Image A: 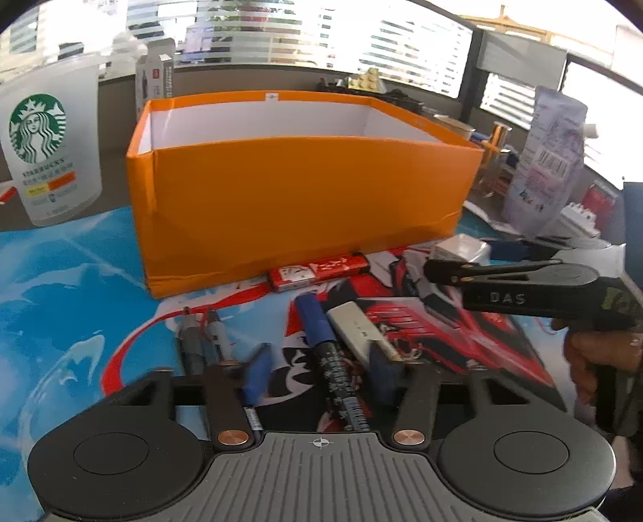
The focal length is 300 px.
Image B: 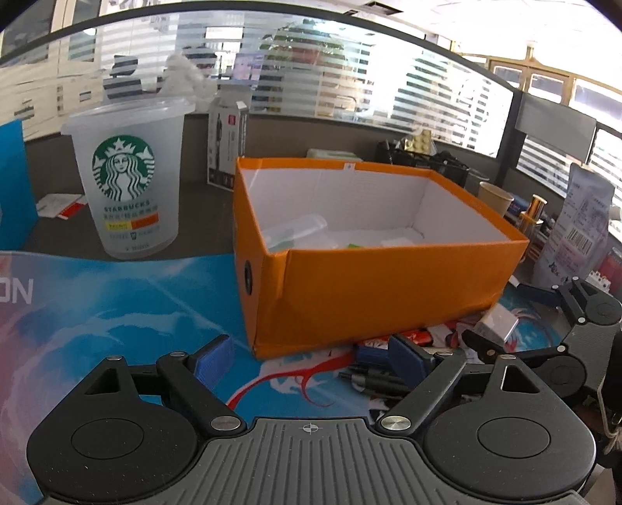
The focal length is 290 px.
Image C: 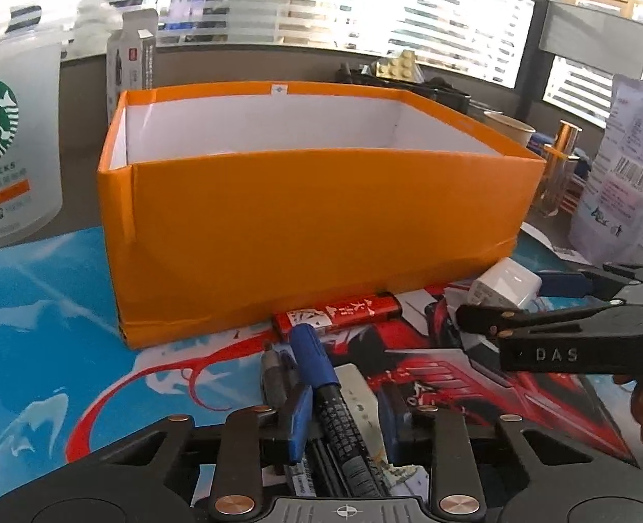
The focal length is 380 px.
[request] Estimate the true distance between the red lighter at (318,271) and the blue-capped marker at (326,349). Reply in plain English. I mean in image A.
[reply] It's about 6.8cm.
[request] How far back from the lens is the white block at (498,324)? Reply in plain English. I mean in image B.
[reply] Roughly 26.0cm from the viewpoint.
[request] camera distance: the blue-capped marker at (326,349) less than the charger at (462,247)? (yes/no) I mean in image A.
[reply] Yes.
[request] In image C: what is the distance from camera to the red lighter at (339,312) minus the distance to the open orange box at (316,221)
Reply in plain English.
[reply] Roughly 3.2cm farther from the camera.
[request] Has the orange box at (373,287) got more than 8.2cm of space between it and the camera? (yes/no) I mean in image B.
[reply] Yes.
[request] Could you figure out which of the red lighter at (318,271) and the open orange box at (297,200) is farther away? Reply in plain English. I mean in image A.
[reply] It would be the red lighter.
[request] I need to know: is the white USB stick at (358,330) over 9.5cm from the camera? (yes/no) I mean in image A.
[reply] Yes.
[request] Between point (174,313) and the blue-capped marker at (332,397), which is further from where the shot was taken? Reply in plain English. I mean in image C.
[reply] Point (174,313), by depth.
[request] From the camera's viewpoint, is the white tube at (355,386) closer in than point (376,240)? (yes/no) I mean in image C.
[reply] Yes.
